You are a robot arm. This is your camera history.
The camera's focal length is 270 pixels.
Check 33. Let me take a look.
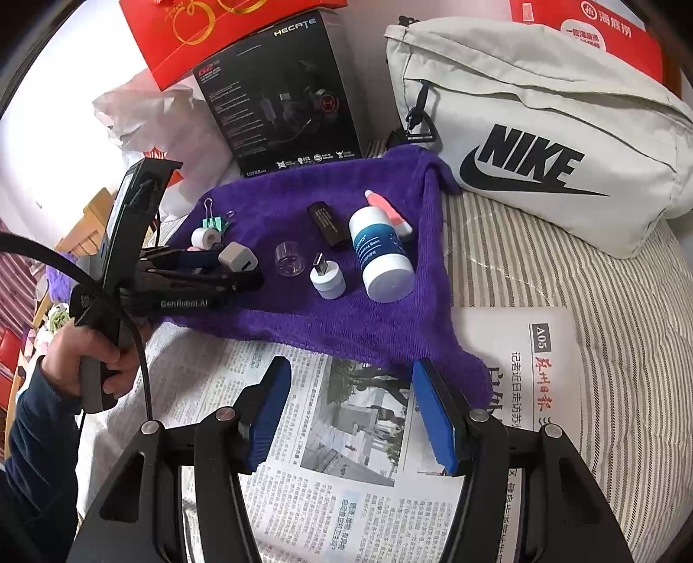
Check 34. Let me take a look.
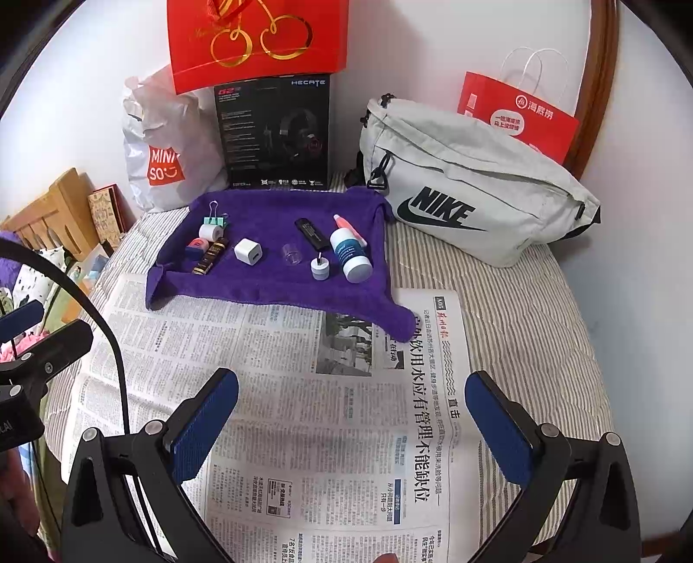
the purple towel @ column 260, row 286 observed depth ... 29.9 centimeters
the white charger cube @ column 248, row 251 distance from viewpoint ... 34.0 centimeters
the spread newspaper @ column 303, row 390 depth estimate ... 26.1 centimeters
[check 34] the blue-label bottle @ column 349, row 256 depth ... 33.0 centimeters
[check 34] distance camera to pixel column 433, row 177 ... 35.0 centimeters
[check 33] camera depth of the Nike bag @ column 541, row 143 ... 14.6 centimeters
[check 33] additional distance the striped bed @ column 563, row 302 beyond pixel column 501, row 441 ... 9.6 centimeters
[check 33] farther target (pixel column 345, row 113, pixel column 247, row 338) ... pixel column 345, row 113
